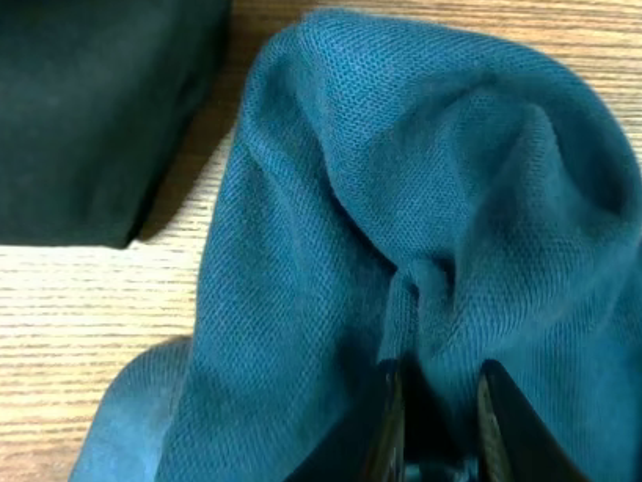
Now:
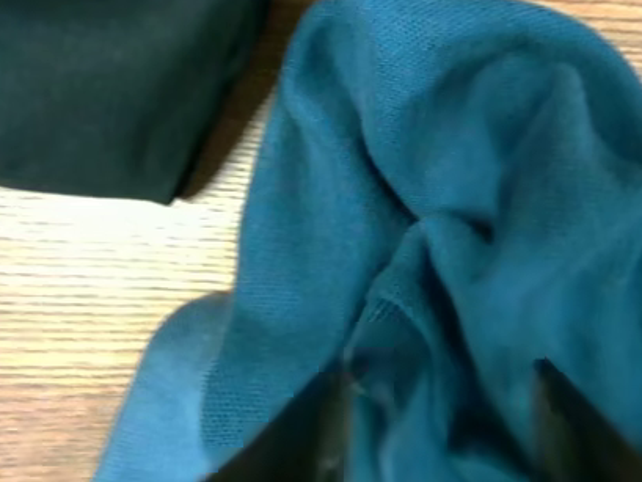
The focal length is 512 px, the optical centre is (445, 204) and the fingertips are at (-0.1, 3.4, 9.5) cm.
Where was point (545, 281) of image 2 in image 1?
[518, 337]
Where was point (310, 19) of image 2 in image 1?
[266, 56]
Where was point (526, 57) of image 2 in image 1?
[494, 94]
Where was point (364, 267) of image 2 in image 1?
[331, 317]
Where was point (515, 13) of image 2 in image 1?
[481, 50]
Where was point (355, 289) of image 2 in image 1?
[321, 341]
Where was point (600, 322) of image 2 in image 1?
[578, 368]
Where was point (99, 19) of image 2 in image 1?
[32, 63]
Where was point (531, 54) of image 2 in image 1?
[499, 91]
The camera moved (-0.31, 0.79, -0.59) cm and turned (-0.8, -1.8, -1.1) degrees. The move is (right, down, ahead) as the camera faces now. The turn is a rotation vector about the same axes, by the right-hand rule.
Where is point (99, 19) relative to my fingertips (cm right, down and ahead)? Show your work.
In image 1: (32, 63)
Lens distortion: small
Corrected for the turn = (32, 63) rotated by (0.8, 1.8, 1.1) degrees = (59, 51)
Disparity in x = 59 - 99 = -40 px
Pixels from centre = 59 - 445 = -386 px
Depth = (focal length · move right - pixels from centre · move ahead) / disparity = (512 · (-0.31) - (-386) · (-0.59)) / (-40) = (-158.72 - 227.74) / (-40) = -386.46 / (-40) = 9.7 cm
Right of the camera = (x - centre x) · depth / focal length = (99 - 445) · 9.7 / 512 = -6.6 cm
Down from the camera = (y - centre y) · depth / focal length = (19 - 204) · 9.7 / 512 = -3.5 cm
Offset = (right, down, depth) - fingertips = (-6.6, -3.5, 9.7) - (-0.1, 3.4, 9.5) = (-6.5, -6.9, 0.2) cm
Between the fingers? no
